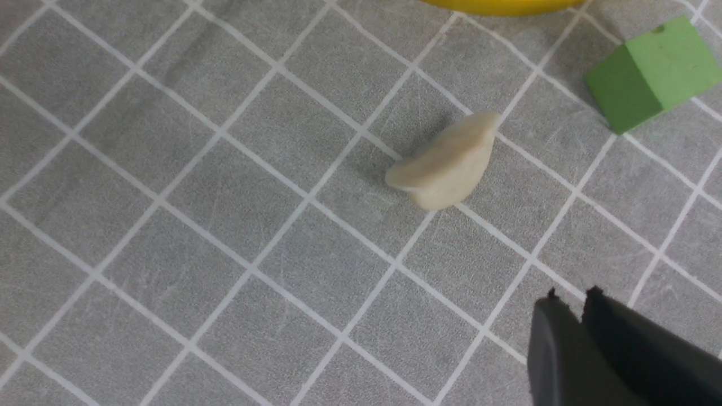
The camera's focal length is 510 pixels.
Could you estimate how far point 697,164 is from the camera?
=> 253 mm
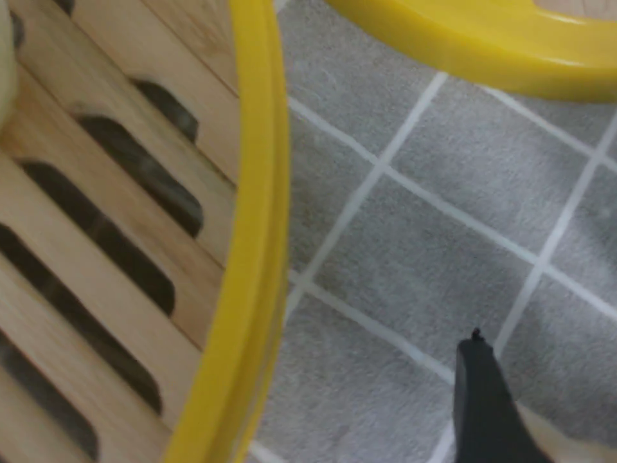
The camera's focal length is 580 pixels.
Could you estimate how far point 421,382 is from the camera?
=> 144 mm
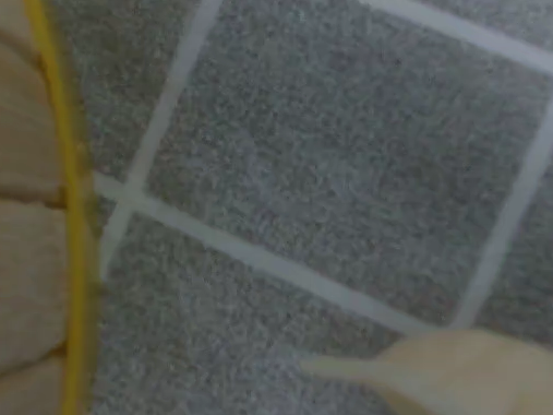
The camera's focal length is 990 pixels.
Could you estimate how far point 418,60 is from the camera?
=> 141 mm
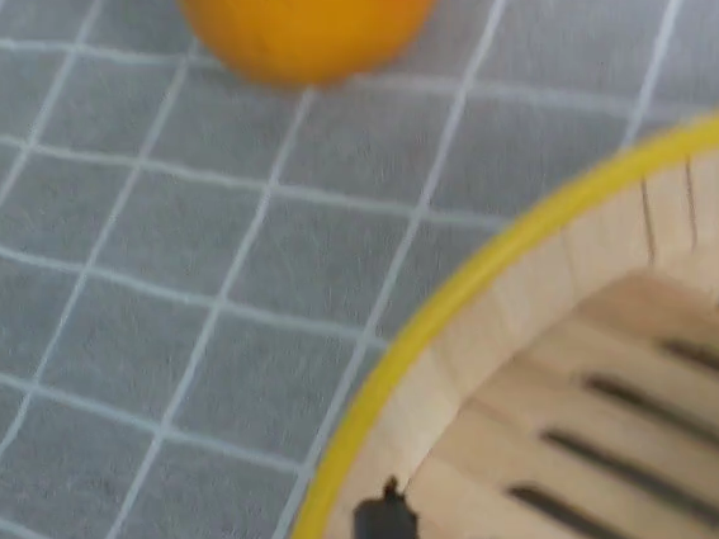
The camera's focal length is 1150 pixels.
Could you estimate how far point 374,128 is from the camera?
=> 297 mm
